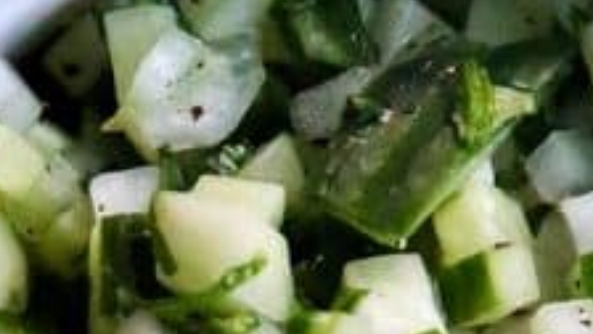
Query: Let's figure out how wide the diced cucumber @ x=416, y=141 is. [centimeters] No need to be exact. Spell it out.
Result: One centimetre.
